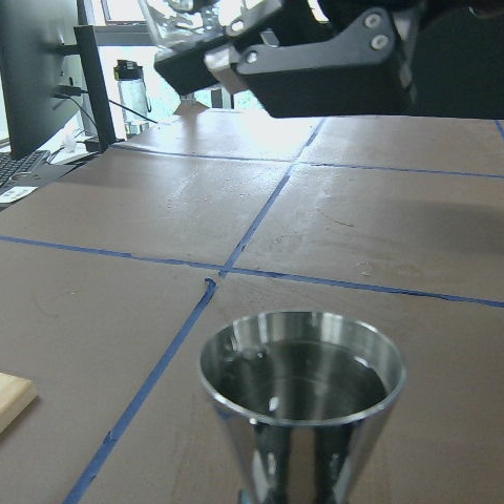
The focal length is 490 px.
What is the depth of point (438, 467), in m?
0.347
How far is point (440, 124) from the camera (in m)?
1.133
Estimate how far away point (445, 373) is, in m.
0.429
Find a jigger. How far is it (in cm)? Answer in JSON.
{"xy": [305, 385], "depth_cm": 20.5}
